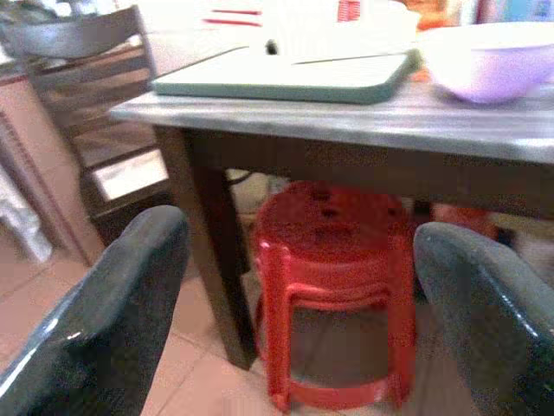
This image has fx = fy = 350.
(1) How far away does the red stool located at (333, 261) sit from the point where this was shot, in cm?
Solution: That's 59.8 cm.
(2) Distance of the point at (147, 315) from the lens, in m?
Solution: Estimated at 0.072 m.
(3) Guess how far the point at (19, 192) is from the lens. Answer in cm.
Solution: It's roughly 123.1 cm from the lens.
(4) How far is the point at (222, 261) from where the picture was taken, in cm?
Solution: Around 72.1 cm.
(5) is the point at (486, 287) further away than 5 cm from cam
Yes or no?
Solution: yes
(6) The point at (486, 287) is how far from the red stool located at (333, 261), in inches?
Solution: Around 21.1 in.
